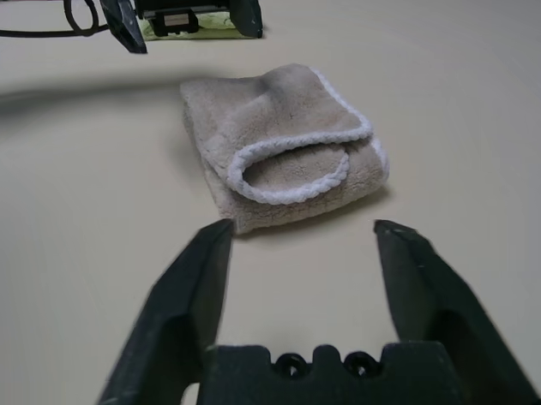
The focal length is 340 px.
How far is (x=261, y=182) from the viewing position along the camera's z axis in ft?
0.785

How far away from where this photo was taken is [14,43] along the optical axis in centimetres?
41.9

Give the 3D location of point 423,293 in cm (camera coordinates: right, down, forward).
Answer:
(3.7, 2.2, 8.2)

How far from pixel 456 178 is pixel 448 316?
27.6 cm

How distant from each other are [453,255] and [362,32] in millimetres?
487

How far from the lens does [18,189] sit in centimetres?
24.4

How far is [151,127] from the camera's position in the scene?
31.8 cm

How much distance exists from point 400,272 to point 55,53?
48.2cm

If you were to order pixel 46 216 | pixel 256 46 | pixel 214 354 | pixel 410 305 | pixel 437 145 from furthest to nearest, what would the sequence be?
pixel 256 46 > pixel 437 145 > pixel 46 216 > pixel 410 305 > pixel 214 354

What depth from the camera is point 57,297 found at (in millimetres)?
190

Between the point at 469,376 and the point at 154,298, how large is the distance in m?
0.069

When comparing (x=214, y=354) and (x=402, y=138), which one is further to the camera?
(x=402, y=138)

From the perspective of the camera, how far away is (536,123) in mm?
412

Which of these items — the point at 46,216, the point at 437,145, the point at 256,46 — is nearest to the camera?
the point at 46,216

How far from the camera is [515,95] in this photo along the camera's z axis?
466 mm

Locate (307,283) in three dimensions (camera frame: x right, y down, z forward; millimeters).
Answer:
(23, 52, 214)

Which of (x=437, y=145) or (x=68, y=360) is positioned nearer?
(x=68, y=360)

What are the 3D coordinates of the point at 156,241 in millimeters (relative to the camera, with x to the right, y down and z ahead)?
(-76, 26, 225)

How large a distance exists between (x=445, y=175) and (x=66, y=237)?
315mm

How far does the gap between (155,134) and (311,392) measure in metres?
0.292

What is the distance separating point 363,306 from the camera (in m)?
0.207

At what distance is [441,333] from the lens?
3.03 inches

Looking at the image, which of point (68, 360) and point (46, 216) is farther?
point (46, 216)
